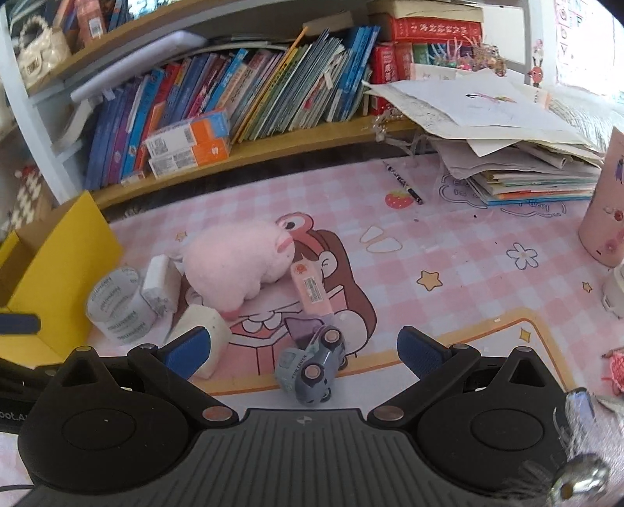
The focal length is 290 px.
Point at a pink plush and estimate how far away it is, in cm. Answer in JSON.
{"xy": [228, 261], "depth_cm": 25.1}
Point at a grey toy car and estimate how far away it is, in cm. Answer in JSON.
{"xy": [306, 374], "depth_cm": 18.3}
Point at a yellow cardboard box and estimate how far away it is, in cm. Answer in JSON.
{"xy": [55, 259], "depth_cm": 25.6}
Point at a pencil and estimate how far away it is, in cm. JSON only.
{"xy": [410, 190], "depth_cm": 37.4}
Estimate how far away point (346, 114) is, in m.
0.497
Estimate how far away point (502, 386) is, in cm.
5.7
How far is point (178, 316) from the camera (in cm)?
29.4
